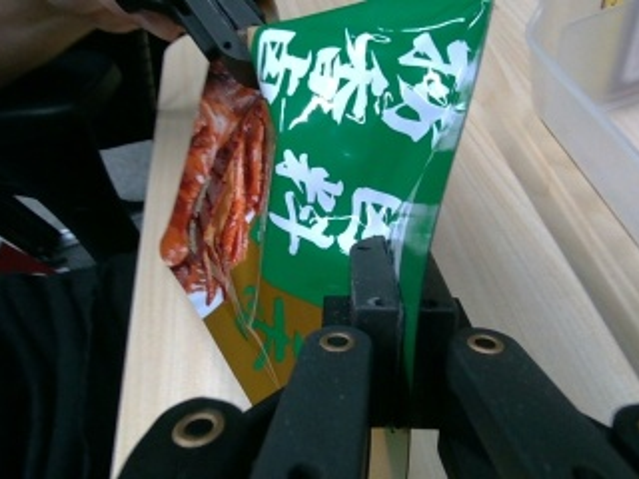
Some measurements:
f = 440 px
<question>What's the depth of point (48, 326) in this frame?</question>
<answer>318mm</answer>
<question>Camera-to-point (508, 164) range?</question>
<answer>233mm</answer>
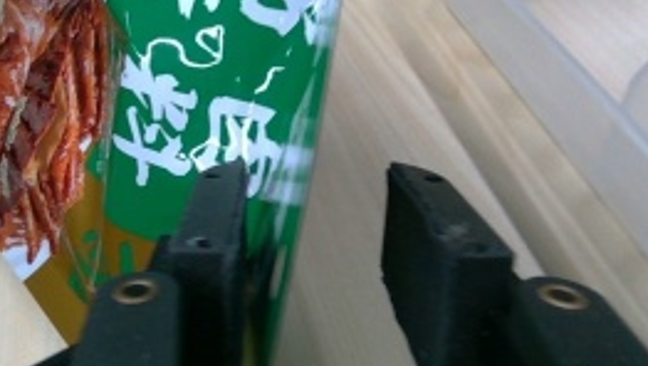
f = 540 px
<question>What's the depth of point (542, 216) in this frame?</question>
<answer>193mm</answer>
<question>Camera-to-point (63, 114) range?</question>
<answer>176mm</answer>
